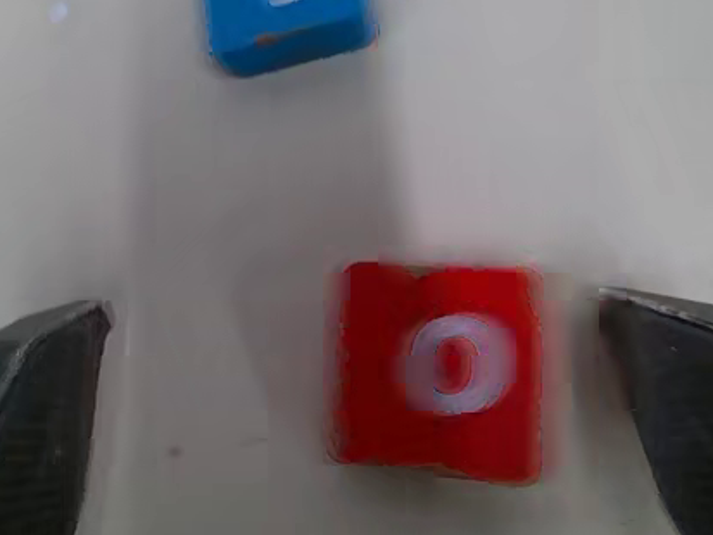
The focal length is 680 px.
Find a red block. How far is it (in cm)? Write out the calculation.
Pixel: (437, 354)
Edge pixels: (339, 368), (539, 377)
Size in pixels = √((539 - 339)² + (377 - 368)²) = 200 px
True size ≈ 2.6 cm
Distance = focal length · true size / size in pixels = 680 · 2.6 / 200 = 8.8 cm
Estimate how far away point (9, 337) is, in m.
0.079
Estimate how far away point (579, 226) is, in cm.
10.5
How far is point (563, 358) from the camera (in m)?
0.099
